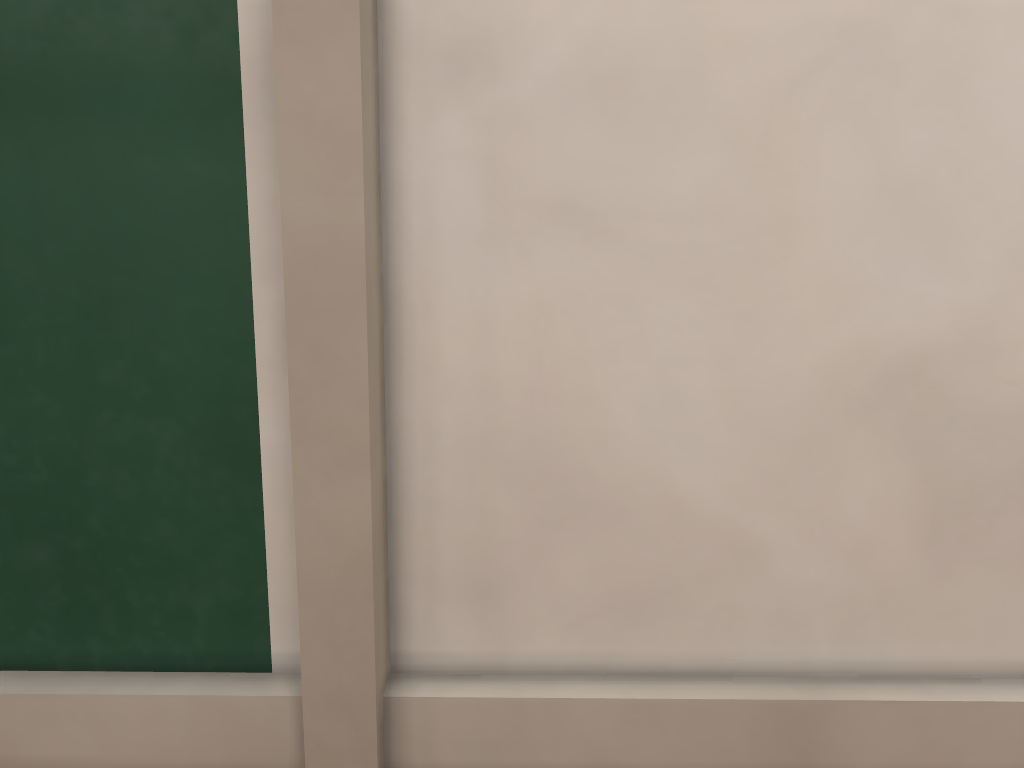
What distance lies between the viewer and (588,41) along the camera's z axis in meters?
0.720

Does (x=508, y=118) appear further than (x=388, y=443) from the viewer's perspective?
No

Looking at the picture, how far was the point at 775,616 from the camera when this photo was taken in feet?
2.736

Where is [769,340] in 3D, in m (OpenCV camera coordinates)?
(0.362, -0.061, 0.776)

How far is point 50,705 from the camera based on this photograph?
2.604 feet

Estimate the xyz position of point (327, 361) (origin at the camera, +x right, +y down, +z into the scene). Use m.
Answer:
(-0.229, -0.028, 0.687)

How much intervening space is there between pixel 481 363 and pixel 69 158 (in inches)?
24.15

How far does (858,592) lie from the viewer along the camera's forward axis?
0.829 meters

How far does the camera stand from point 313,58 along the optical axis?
2.092 ft

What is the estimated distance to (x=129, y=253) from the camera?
75.5 cm

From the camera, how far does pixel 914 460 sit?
801 mm

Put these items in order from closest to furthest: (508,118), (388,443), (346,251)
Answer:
1. (346,251)
2. (508,118)
3. (388,443)

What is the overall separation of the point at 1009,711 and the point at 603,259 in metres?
0.882

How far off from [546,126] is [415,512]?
0.568 meters

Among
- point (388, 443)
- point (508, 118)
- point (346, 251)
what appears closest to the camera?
point (346, 251)

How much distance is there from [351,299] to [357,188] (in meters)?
0.131

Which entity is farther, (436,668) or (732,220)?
(436,668)

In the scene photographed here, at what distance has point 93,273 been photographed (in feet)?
2.488

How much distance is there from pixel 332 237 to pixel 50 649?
77.2cm

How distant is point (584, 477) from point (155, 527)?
63.3cm

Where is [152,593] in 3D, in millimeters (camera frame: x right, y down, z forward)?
(-536, 313, 824)

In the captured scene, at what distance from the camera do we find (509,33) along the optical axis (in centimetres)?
71.9

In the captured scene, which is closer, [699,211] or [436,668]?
[699,211]
